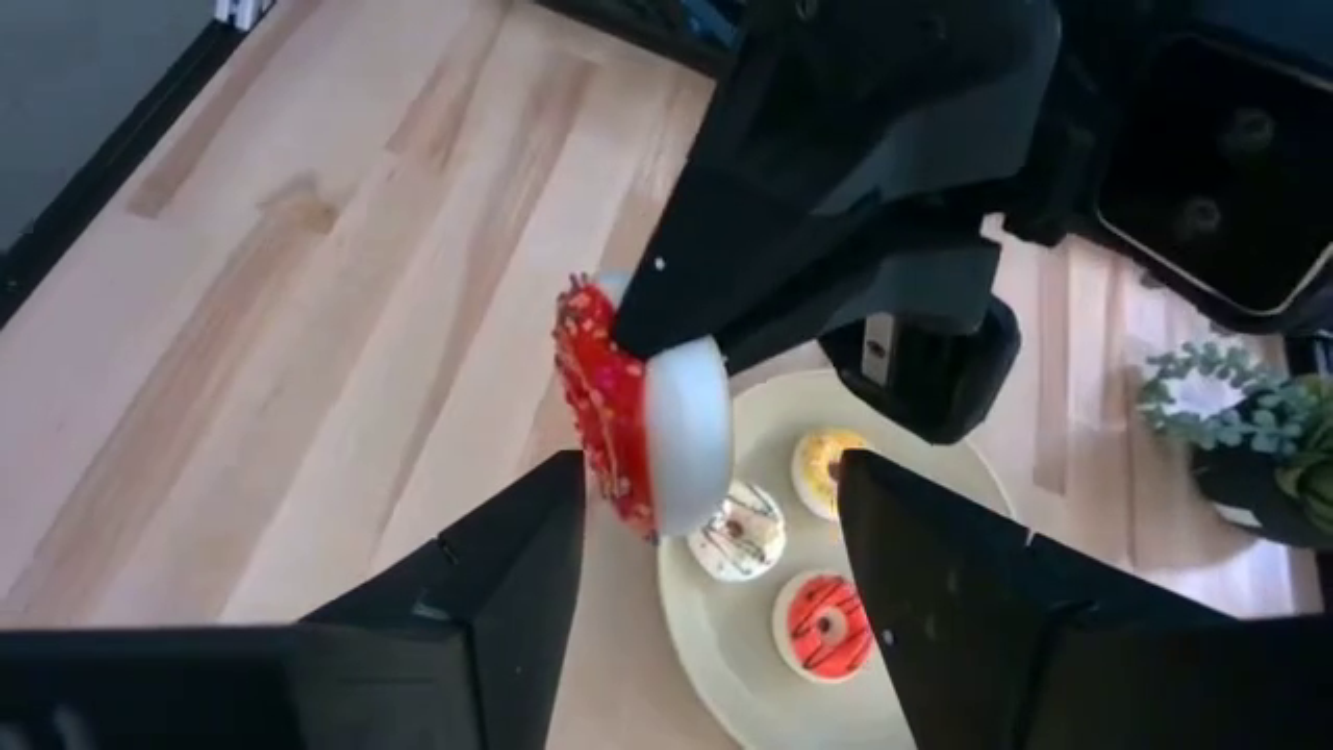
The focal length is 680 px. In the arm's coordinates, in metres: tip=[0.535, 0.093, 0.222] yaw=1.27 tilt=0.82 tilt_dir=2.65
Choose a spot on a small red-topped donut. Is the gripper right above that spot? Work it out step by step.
Small red-topped donut: at (625, 426)
Where the gripper would land: (730, 489)
Gap right in the picture ≈ -0.018 m
Gap up in the picture ≈ 0.008 m
Picture right, in the arm's axes = (cos(yaw), sin(yaw)) = (cos(1.27), sin(1.27)) = (0.296, 0.955)
Picture up, in the arm's axes = (-sin(yaw), cos(yaw)) = (-0.955, 0.296)
Move = gap right × picture right + gap up × picture up = -0.018 × (0.296, 0.955) + 0.008 × (-0.955, 0.296) = (-0.013, -0.015) m
New position = tip + move = (0.535, 0.093) + (-0.013, -0.015) = (0.522, 0.078) m
Length of the move = √((-0.013)² + (-0.015)²) = 0.01985 m
Lined up (within 0.02 m)? 0.01985 < 0.02, so yes
